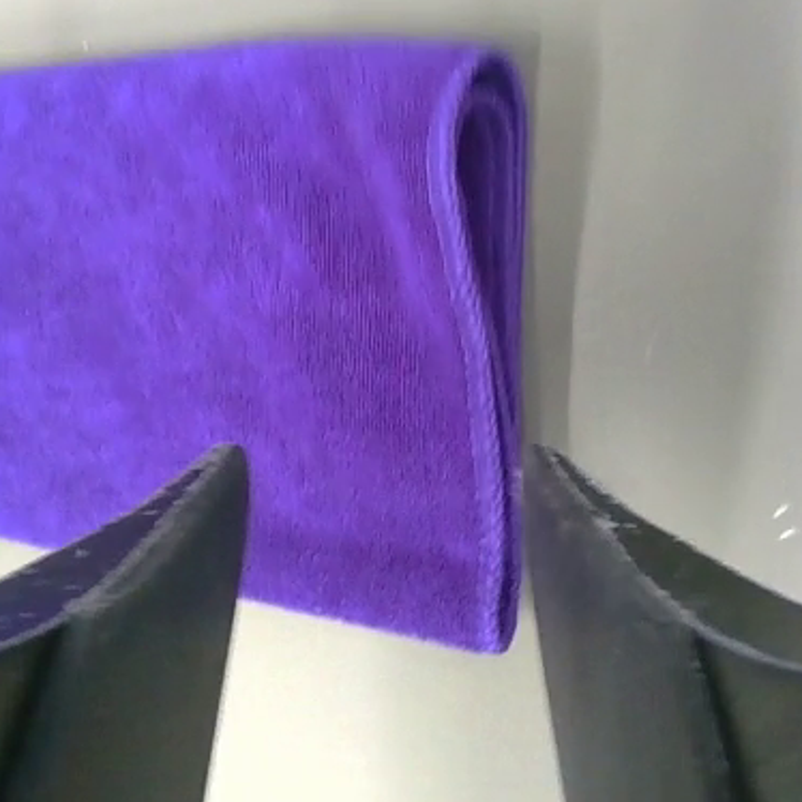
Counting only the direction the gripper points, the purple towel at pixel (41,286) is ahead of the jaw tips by 0.10 m.
